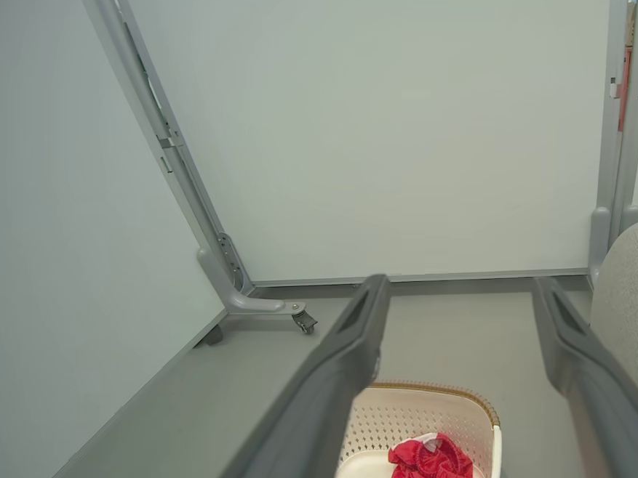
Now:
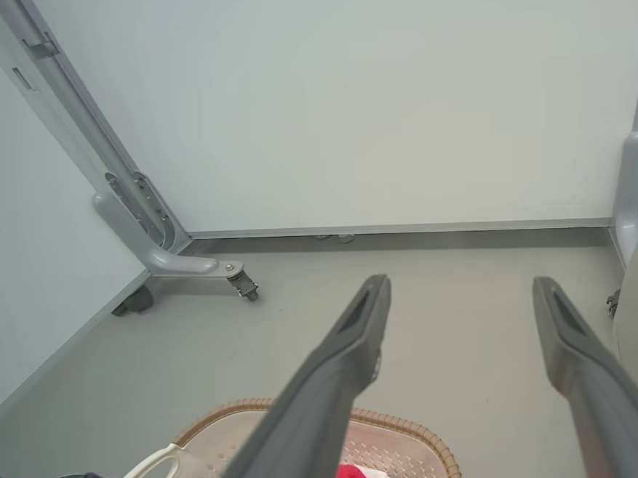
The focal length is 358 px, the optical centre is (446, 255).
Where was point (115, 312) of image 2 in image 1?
[196, 344]
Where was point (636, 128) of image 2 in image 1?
[599, 204]
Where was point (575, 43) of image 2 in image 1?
[553, 151]
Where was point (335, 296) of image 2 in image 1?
hidden
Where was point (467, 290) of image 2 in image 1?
[481, 323]
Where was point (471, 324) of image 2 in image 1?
[487, 347]
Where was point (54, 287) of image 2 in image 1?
[165, 318]
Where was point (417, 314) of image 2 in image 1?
[445, 341]
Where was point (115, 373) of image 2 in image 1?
[198, 392]
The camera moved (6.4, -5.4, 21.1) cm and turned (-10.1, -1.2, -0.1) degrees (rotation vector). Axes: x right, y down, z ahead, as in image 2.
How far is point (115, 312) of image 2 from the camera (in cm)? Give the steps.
Same point in image 1: (196, 344)
Lens distortion: too large to triangulate
Estimated depth ≈ 74.3 cm
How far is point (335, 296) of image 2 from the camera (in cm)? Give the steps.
Same point in image 1: hidden, so can't triangulate
Estimated depth ≈ 70.2 cm
